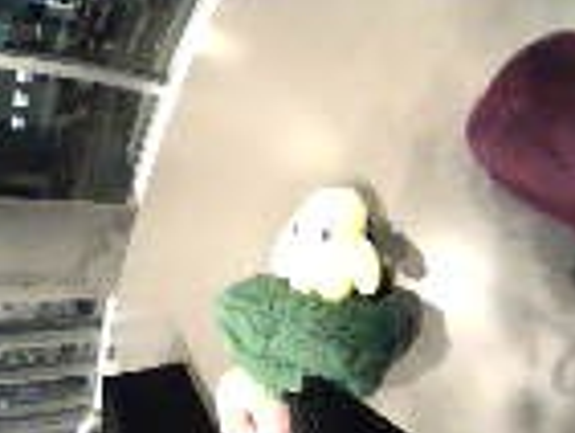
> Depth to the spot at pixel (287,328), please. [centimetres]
19.5
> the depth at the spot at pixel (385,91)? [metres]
0.243
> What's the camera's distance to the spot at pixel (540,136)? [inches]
4.1
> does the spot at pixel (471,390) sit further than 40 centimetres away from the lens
No
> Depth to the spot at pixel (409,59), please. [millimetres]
227
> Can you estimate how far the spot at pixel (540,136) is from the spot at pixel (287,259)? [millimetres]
180
